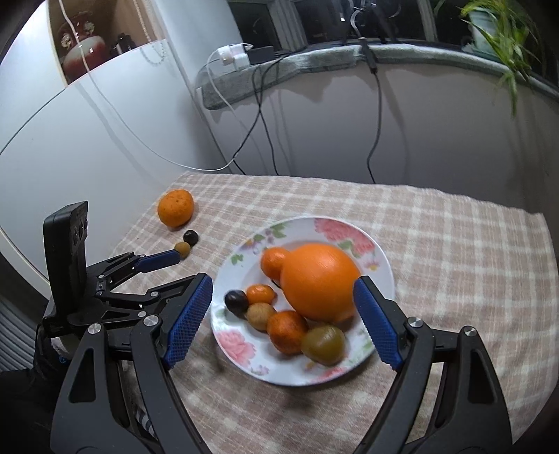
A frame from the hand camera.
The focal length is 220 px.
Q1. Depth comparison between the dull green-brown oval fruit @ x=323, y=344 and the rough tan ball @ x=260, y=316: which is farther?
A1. the rough tan ball

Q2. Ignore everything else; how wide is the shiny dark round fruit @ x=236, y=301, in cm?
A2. ~2.5 cm

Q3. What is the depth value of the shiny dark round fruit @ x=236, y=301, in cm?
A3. ~19.0 cm

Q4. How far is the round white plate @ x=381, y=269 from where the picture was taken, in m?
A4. ~0.177 m

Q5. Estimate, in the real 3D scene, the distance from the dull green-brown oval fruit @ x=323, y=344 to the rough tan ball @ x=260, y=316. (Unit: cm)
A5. ~6.9 cm

